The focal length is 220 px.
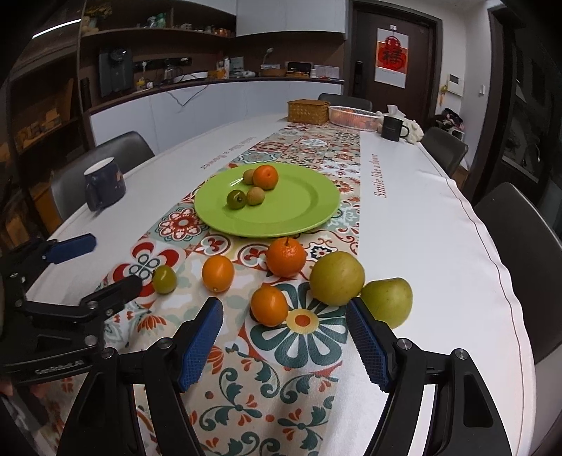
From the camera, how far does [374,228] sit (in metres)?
0.29

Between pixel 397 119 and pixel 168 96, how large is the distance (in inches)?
48.68

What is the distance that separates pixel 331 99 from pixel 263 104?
2.933ft

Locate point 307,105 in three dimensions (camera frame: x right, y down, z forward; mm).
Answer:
(97, -579, 784)

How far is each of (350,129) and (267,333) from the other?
2.937 feet

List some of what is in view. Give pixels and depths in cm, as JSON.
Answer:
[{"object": "dark blue mug", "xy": [104, 188], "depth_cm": 31.1}, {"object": "green plate", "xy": [302, 214], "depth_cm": 29.8}, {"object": "green tomato", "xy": [164, 279], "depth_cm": 19.0}]

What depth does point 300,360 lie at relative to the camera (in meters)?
0.16

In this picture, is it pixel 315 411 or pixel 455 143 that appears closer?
pixel 315 411

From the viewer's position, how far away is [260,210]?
1.006 feet

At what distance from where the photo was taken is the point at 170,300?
0.642ft

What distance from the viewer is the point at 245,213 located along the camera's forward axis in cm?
30.0

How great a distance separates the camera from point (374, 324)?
3.63 inches

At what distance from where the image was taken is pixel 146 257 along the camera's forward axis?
0.785 feet

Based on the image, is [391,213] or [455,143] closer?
[391,213]

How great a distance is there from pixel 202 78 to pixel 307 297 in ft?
5.32

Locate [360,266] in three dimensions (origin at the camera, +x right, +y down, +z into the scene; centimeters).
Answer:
(6.6, 2.2, 18.0)

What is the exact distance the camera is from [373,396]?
0.429 feet

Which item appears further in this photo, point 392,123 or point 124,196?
point 392,123
